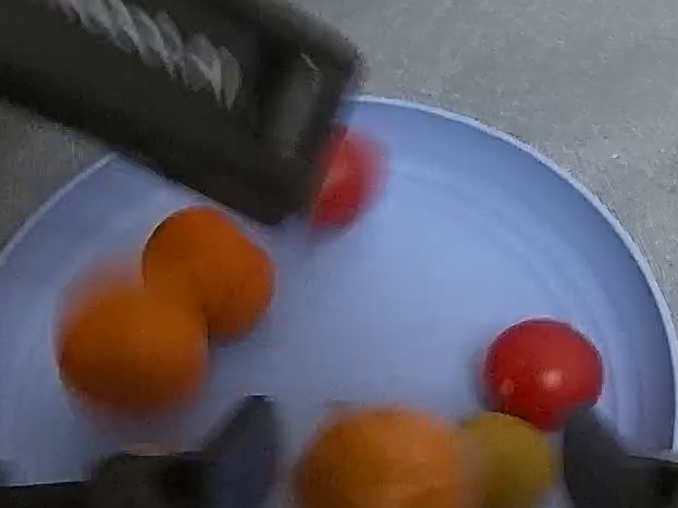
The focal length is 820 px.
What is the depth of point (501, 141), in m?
0.248
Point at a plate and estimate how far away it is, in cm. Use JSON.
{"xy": [479, 235], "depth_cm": 24.4}
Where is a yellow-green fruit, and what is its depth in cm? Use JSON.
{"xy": [515, 450], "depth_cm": 18.6}
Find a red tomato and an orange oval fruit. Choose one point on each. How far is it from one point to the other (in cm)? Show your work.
Red tomato: at (539, 372), depth ≈ 19.8 cm
Orange oval fruit: at (200, 255), depth ≈ 21.0 cm
Difference in the image plane ≈ 9.2 cm
Depth difference = 21.0 - 19.8 = 1.2 cm
Distance = √(difference in the image plane² + depth difference²) = √(9.2² + 1.2²) = 9.3 cm
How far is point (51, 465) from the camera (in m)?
0.198
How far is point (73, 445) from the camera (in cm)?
20.3
